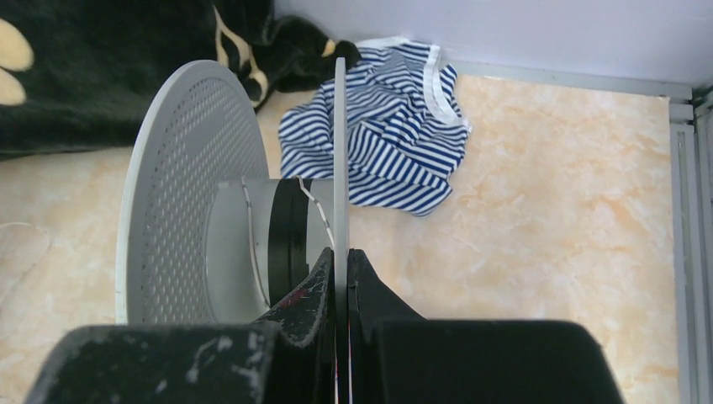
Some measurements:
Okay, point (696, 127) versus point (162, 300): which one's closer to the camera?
point (162, 300)

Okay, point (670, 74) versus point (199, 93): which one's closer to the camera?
point (199, 93)

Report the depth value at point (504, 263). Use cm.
approximately 42 cm

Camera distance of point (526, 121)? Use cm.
approximately 47 cm

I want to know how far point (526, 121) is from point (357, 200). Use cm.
approximately 25 cm

